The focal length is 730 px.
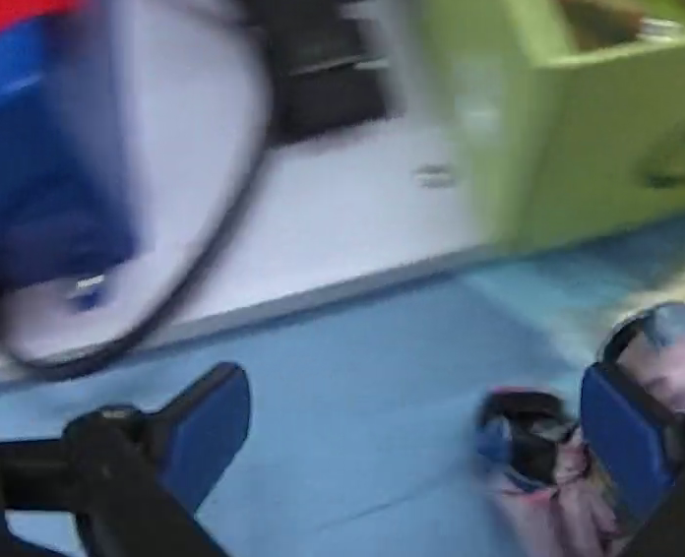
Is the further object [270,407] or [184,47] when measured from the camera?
[184,47]

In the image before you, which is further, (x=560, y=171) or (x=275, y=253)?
(x=275, y=253)

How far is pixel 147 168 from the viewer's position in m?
0.224

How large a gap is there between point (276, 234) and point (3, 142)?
0.087 meters

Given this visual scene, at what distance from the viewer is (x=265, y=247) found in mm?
213

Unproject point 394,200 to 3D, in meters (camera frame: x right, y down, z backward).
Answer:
(0.015, -0.023, -0.216)

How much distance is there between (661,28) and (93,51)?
0.517 ft

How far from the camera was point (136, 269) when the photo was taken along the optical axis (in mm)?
212

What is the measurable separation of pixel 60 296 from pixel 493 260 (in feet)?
0.432

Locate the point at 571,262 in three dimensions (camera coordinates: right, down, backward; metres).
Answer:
(0.071, -0.004, -0.220)

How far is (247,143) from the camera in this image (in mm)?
225

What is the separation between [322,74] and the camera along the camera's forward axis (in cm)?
20.0

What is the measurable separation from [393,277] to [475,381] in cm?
3.9

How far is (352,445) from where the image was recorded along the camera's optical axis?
205 mm

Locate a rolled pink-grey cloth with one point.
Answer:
(565, 483)

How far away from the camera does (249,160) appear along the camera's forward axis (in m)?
0.212

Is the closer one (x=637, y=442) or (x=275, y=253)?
(x=637, y=442)

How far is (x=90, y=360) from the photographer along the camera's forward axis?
19.3 centimetres
